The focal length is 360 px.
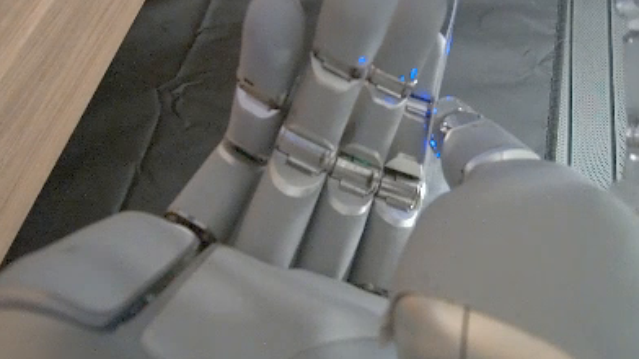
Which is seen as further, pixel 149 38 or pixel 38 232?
pixel 149 38

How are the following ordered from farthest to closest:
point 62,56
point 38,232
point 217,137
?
point 217,137
point 38,232
point 62,56

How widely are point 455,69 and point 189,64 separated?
0.520 metres

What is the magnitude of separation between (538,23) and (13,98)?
100.3 cm

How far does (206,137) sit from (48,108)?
0.191 metres

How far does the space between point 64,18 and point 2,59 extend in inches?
3.46

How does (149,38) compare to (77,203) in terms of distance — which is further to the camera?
(149,38)

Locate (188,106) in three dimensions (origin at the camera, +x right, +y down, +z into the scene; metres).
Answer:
(-0.199, -0.103, 0.582)

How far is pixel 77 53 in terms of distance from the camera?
453mm

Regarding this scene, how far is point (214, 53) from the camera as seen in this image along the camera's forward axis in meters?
0.620

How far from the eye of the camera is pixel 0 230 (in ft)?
1.400

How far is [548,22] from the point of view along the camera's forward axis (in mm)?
866

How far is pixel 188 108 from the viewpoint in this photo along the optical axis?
0.581 metres

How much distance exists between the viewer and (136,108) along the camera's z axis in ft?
1.843

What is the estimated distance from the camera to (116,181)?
0.526 m

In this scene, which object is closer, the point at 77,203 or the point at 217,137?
the point at 77,203

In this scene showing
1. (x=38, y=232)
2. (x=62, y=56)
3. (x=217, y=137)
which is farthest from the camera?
(x=217, y=137)

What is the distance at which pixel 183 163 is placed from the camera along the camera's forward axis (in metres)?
0.555

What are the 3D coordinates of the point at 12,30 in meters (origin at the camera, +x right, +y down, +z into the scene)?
(-0.263, -0.119, 0.341)

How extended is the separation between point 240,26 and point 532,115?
0.643 m

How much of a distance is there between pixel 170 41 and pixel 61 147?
22.0 centimetres

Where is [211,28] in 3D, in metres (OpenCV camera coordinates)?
(-0.178, -0.233, 0.632)

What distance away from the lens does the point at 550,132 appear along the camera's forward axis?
0.783m
